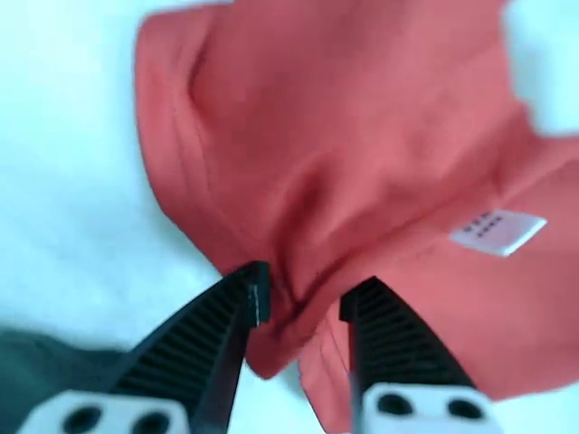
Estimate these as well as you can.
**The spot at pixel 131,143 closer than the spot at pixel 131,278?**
yep

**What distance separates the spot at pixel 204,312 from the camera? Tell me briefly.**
10.5cm or so.

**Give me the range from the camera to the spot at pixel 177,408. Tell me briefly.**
Estimated at 7.3cm.

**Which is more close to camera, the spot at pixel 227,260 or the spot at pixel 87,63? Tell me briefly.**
The spot at pixel 87,63 is closest.

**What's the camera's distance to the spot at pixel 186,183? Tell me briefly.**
Roughly 14.0cm.

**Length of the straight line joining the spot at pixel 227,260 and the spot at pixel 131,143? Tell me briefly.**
5.1cm or so.

